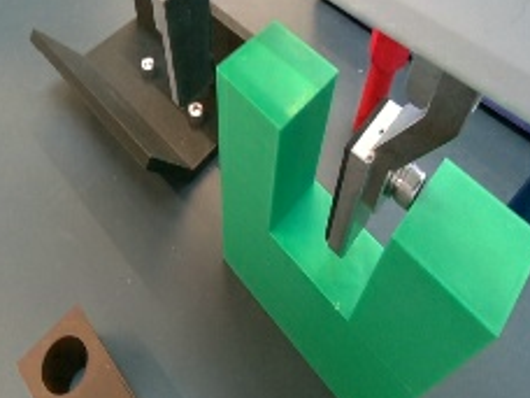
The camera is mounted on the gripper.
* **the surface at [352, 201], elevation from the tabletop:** 8.5 cm
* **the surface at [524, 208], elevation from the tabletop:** 2.7 cm
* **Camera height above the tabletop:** 18.2 cm
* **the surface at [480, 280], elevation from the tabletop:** 10.0 cm
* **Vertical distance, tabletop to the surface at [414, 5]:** 14.5 cm
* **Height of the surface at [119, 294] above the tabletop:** 0.0 cm
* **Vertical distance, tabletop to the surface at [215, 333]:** 0.0 cm
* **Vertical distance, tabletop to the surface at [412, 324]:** 8.0 cm
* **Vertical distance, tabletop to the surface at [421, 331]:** 8.1 cm
